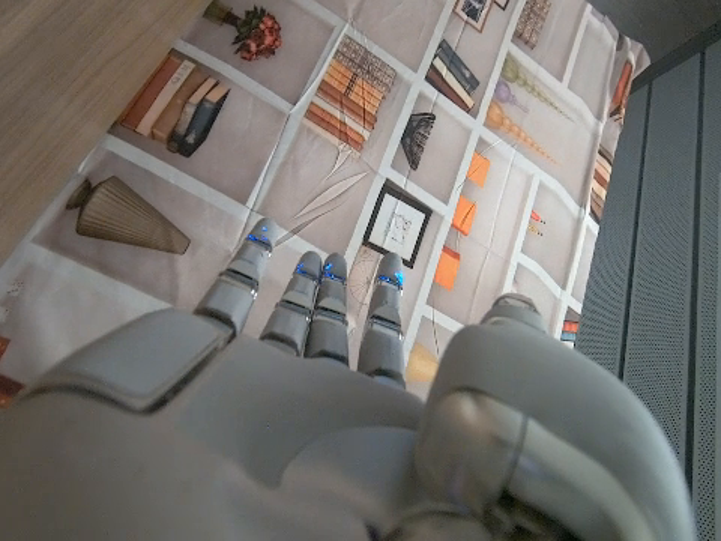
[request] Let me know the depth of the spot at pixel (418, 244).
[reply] It's roughly 556 millimetres from the lens.
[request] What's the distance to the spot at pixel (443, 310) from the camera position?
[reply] I'd estimate 558 millimetres.
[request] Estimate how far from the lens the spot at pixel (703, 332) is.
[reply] I'd say 1080 millimetres.
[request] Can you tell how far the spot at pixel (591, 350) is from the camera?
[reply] The spot at pixel (591, 350) sits about 1334 millimetres away.
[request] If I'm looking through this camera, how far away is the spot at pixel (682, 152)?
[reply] 1433 millimetres from the camera.
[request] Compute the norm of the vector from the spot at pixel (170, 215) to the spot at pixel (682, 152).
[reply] It comes to 1896 millimetres.
